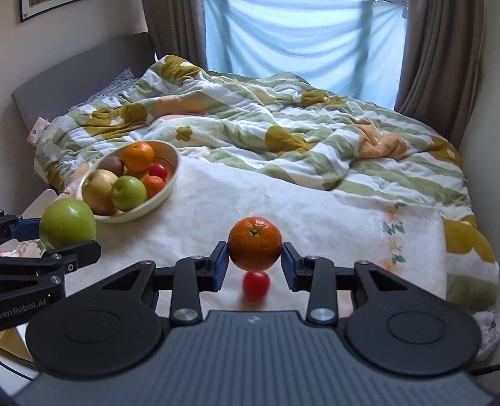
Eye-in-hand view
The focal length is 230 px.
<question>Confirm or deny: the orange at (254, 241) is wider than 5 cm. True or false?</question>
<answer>false</answer>
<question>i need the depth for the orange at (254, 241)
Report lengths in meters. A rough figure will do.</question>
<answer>0.12 m</answer>
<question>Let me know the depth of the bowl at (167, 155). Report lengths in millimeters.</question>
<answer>392 mm</answer>
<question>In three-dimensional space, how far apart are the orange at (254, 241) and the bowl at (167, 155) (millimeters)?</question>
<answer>322 mm</answer>
